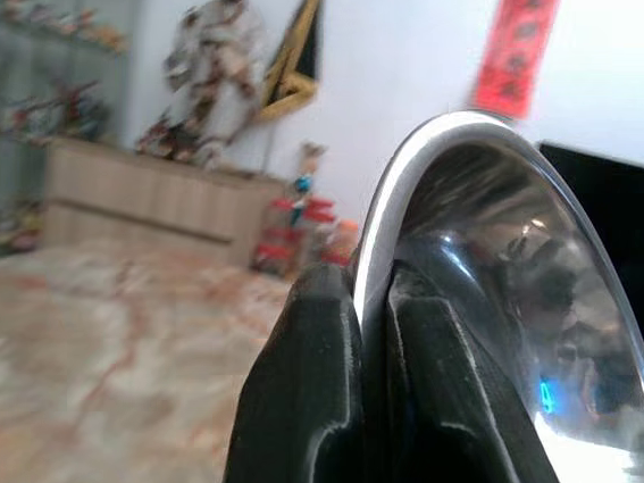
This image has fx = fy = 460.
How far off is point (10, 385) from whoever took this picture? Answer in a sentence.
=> In this image, the depth of point (10, 385) is roughly 399 millimetres.
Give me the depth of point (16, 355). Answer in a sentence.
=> Measured from the camera, point (16, 355) is 446 millimetres away.
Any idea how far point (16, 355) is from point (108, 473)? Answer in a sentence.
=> Between point (16, 355) and point (108, 473), the distance is 196 millimetres.
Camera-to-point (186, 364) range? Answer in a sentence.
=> The z-distance from the camera to point (186, 364) is 507 millimetres.
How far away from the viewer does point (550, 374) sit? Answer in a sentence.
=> From the viewpoint of this photo, point (550, 374) is 185 millimetres away.
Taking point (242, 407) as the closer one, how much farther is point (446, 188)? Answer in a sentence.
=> Relative to point (242, 407), point (446, 188) is further back by 80 millimetres.
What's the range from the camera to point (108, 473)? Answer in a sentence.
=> Measured from the camera, point (108, 473) is 326 millimetres away.
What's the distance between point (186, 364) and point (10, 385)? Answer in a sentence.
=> Going straight from point (186, 364) to point (10, 385) covers 164 millimetres.
